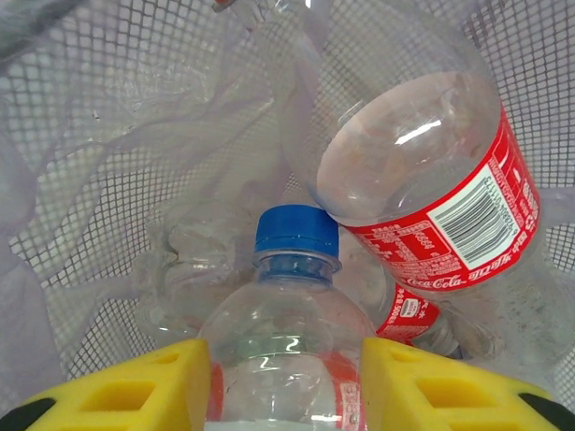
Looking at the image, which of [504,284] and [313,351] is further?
[504,284]

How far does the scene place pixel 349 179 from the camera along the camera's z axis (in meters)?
0.108

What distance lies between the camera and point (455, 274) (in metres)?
0.120

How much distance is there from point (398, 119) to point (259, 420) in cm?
8.3

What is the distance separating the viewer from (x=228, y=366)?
9.4 centimetres

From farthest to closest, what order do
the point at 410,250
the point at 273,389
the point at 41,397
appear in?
the point at 410,250
the point at 273,389
the point at 41,397

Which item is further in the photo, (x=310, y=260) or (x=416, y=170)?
(x=310, y=260)

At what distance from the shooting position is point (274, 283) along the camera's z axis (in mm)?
114

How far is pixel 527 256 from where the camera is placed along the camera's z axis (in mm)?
124

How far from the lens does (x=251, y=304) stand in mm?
107

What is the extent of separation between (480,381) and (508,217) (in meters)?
0.063

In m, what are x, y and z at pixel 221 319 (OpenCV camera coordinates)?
(-0.019, 0.030, 0.107)

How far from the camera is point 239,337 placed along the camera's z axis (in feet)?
0.322

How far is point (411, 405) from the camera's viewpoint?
0.197ft

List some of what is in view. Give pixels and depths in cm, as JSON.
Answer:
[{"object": "red-labelled bottle", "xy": [407, 163], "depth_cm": 10.2}, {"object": "blue-capped bottle", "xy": [286, 308], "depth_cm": 10.5}]

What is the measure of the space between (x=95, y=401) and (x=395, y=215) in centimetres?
8.6

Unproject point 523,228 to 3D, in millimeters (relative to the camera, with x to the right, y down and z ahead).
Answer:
(75, 4, 117)

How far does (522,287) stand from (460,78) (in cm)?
8.2
